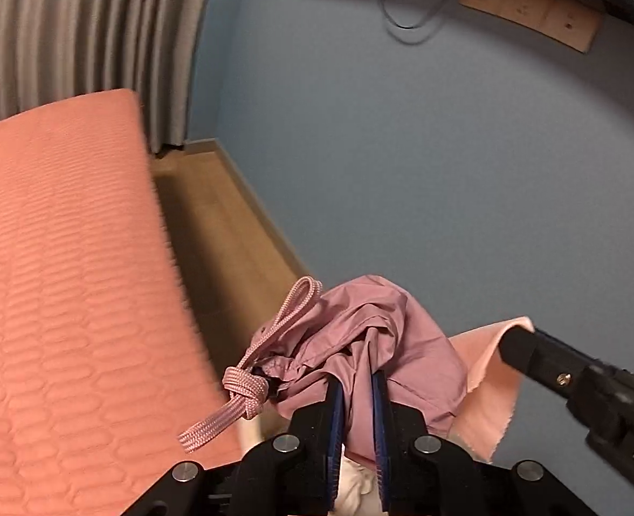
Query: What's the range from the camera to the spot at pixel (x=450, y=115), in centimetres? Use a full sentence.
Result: The distance between the lens and the spot at pixel (x=450, y=115) is 53.5 cm.
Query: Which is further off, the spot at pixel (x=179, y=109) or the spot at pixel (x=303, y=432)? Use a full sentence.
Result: Of the pair the spot at pixel (x=179, y=109) and the spot at pixel (x=303, y=432), the one farther out is the spot at pixel (x=179, y=109).
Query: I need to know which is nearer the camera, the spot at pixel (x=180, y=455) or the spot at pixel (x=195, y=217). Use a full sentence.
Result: When the spot at pixel (x=180, y=455) and the spot at pixel (x=195, y=217) are compared by distance to the camera, the closer is the spot at pixel (x=180, y=455).
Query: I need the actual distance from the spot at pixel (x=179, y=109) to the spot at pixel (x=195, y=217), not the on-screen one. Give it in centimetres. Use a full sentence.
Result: The distance of the spot at pixel (x=179, y=109) from the spot at pixel (x=195, y=217) is about 64.8 cm.
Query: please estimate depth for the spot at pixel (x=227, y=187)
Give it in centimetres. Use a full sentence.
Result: The spot at pixel (x=227, y=187) appears at a camera distance of 143.6 cm.
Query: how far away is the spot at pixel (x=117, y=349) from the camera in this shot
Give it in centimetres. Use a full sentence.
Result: The scene depth at the spot at pixel (x=117, y=349) is 29.5 cm.
